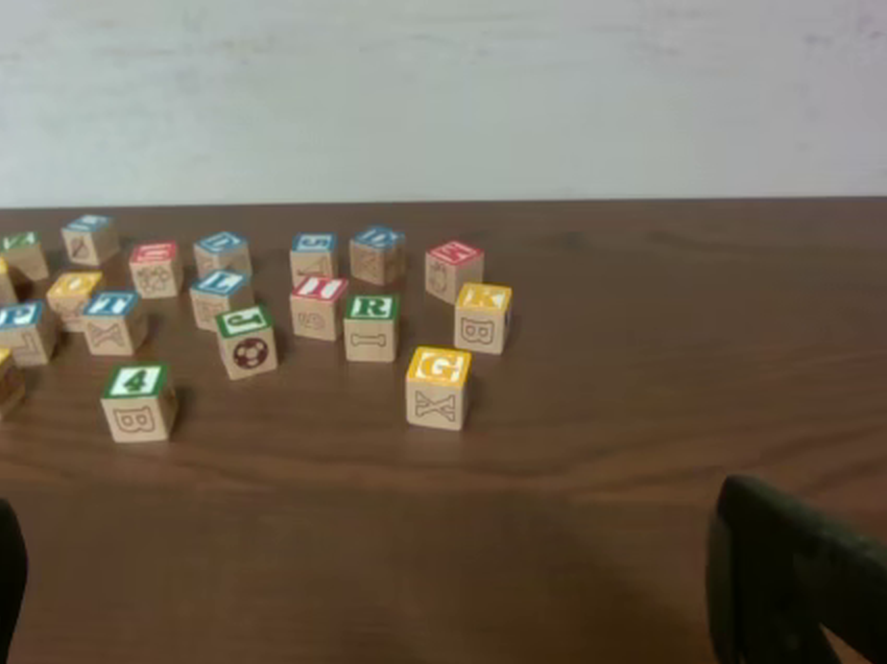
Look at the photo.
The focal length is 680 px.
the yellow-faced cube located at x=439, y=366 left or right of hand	Right.
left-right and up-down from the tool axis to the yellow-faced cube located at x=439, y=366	44 millimetres right / 105 millimetres down.
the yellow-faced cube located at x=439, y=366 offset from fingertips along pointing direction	236 millimetres.
